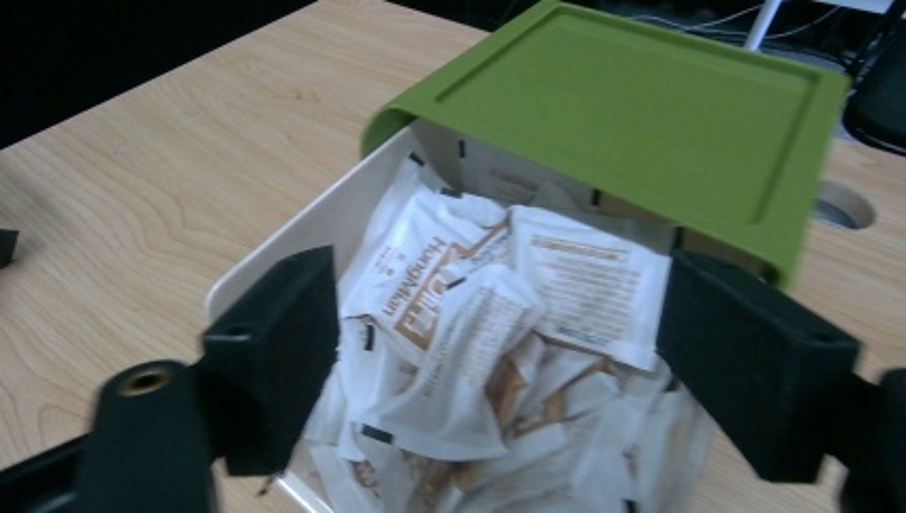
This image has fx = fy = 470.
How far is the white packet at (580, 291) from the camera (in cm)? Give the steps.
Actual size ≈ 4.2 cm
Edges: (564, 342), (600, 231)
Apparent size = √((600 − 564)² + (342 − 231)²) = 117 px
Depth = focal length × actual size / apparent size = 470 × 4.2 / 117 = 16.9 cm
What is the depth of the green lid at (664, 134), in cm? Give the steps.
Actual size ≈ 13.7 cm
Edges: (441, 68), (818, 181)
Apparent size = √((818 − 441)² + (181 − 68)²) = 394 px
Depth = focal length × actual size / apparent size = 470 × 13.7 / 394 = 16.3 cm
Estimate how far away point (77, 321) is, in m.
0.27
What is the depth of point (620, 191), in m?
0.14
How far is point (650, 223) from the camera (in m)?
0.16
